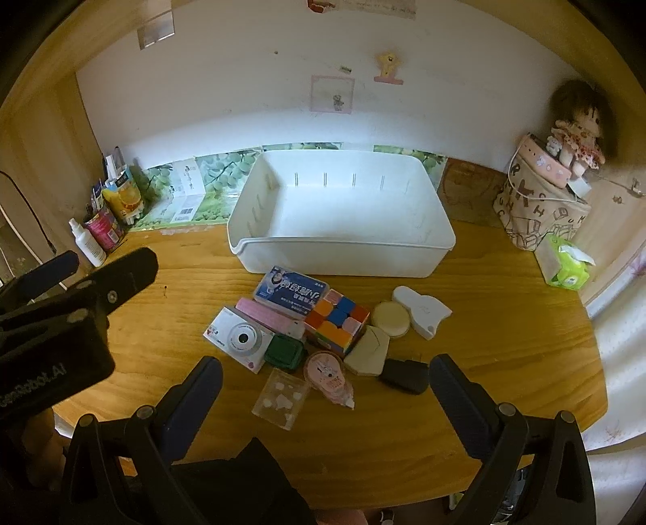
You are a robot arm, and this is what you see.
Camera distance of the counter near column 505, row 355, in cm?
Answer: About 29.6 cm from the camera.
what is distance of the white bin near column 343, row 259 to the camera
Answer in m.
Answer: Roughly 0.330 m.
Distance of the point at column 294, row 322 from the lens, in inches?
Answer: I'd estimate 11.9 in.
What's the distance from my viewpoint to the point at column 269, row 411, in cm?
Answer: Estimated at 25.8 cm.
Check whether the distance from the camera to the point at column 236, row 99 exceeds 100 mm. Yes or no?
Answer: yes
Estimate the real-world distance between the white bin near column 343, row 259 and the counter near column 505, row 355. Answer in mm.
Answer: Just about 288 mm.
